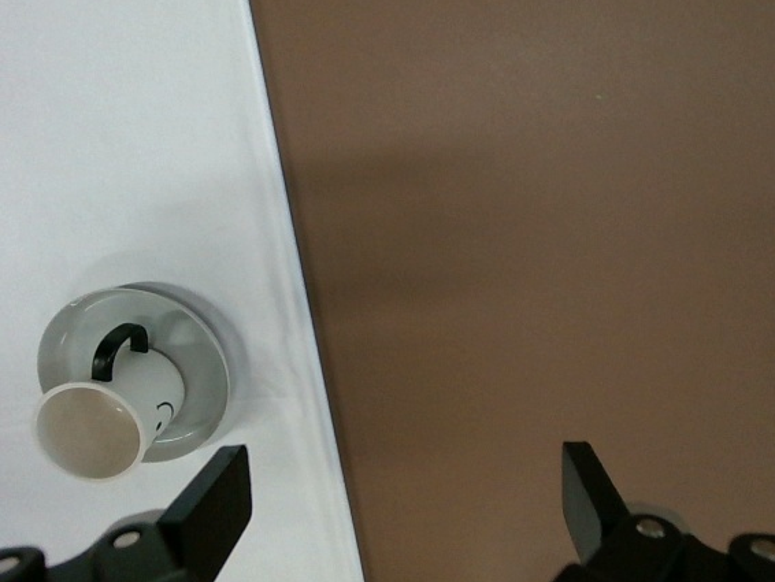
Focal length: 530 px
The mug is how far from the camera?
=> Approx. 0.453 metres
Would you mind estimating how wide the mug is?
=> Approx. 0.075 metres
